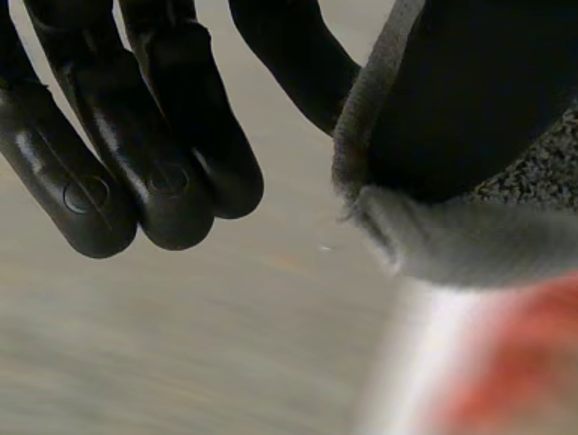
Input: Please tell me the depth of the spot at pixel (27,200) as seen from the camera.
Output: About 54.2 centimeters
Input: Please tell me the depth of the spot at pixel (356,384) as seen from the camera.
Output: About 64.4 centimeters
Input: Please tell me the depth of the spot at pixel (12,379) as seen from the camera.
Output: About 56.2 centimeters
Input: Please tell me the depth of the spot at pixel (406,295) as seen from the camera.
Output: About 64.0 centimeters
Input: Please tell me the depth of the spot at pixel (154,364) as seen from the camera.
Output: About 59.3 centimeters
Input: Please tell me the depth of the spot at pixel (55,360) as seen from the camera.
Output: About 56.9 centimeters
